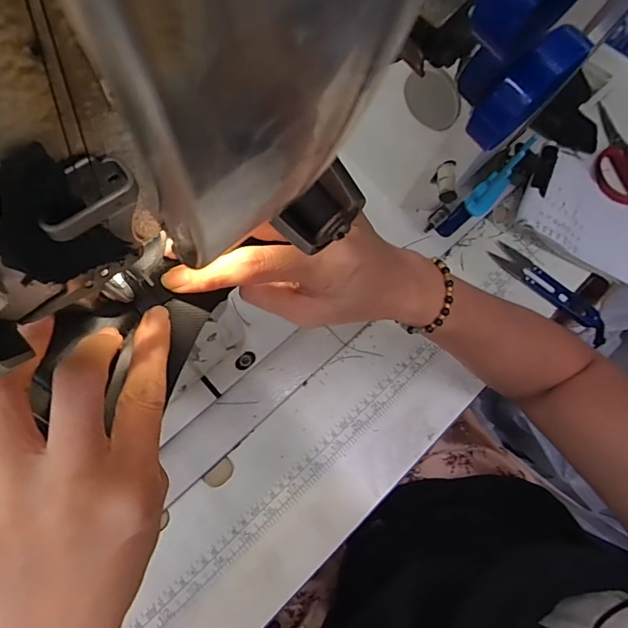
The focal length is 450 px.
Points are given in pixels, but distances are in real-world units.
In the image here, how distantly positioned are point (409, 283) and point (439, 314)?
0.033 meters

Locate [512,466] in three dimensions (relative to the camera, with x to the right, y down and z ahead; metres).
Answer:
(0.264, 0.202, 0.599)

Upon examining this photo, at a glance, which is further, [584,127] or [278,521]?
[584,127]

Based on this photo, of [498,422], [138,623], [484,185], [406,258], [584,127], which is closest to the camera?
[406,258]

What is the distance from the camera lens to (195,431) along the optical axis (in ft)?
1.229

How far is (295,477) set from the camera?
374 mm

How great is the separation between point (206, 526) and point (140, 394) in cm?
22.9

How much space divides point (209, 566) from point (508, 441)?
55.3cm

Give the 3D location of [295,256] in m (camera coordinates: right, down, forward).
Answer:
(-0.008, -0.025, 0.197)

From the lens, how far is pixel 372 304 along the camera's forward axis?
0.243 metres

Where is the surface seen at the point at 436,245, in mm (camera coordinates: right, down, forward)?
(126, -71, 465)

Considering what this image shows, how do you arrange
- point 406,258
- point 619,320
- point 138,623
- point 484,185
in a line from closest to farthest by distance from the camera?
point 406,258
point 138,623
point 484,185
point 619,320

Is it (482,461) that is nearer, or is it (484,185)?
(484,185)

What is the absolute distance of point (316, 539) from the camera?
0.355 metres

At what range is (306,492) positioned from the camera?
369 millimetres

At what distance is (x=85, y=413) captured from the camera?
148mm

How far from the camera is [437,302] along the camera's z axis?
276mm

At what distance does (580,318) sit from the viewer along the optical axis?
0.437 metres

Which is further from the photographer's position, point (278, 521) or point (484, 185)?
point (484, 185)

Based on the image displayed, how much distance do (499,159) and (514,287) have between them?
0.458 ft

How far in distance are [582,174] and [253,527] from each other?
474 mm

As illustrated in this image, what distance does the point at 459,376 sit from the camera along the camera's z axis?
417mm

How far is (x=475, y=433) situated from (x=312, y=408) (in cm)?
34.8
